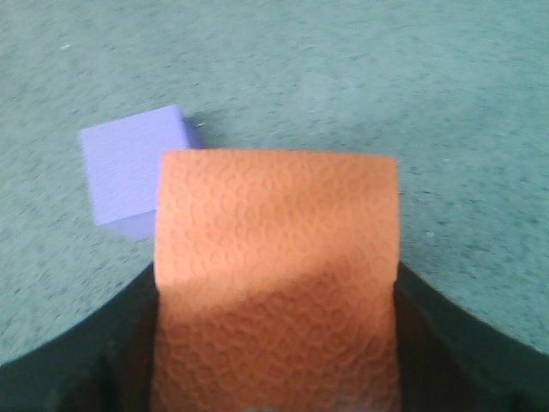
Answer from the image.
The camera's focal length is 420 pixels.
**Question:** Roughly how far is the spot at pixel (137, 355) from the spot at pixel (345, 147) in the actual scene?
(A) 385 millimeters
(B) 237 millimeters
**Answer:** B

**Question:** Who's closer to the camera, the spot at pixel (502, 216) or the spot at pixel (137, 355)?
(A) the spot at pixel (137, 355)
(B) the spot at pixel (502, 216)
**Answer:** A

**Question:** Next, the distance between the spot at pixel (404, 252) and the spot at pixel (1, 151).
(A) 633 millimeters
(B) 144 millimeters
(C) 302 millimeters
**Answer:** C

**Question:** need distance the spot at pixel (227, 21) to the spot at pixel (502, 216)
(A) 26 millimeters
(B) 54 millimeters
(C) 247 millimeters
(D) 116 millimeters
**Answer:** C

**Question:** Estimate how far from the lens the spot at pixel (345, 147) is.
(A) 436 millimeters
(B) 300 millimeters
(C) 633 millimeters
**Answer:** B

**Question:** Quick one: depth of the spot at pixel (227, 21)?
(A) 335 millimeters
(B) 168 millimeters
**Answer:** A

**Question:** Which sits closer to the camera, the spot at pixel (404, 252) or the spot at pixel (12, 108), in this frame?
(A) the spot at pixel (404, 252)
(B) the spot at pixel (12, 108)
**Answer:** A

**Question:** Does the spot at pixel (1, 151) sit beyond the 700 millimeters mark from the camera?
(A) Yes
(B) No
**Answer:** B

